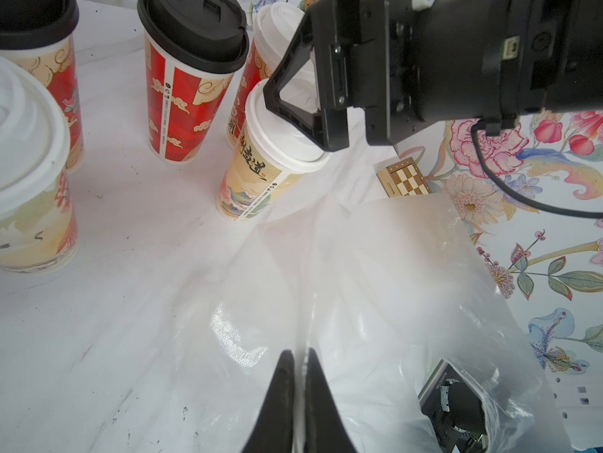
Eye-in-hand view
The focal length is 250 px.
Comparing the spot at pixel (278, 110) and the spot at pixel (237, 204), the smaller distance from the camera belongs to the spot at pixel (278, 110).
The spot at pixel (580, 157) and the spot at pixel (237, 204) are 0.622 meters apart.
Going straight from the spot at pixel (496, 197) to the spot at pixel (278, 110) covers 0.618 meters.
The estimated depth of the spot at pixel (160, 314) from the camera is 0.270 meters.
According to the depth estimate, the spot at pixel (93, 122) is 0.296 meters from the camera.
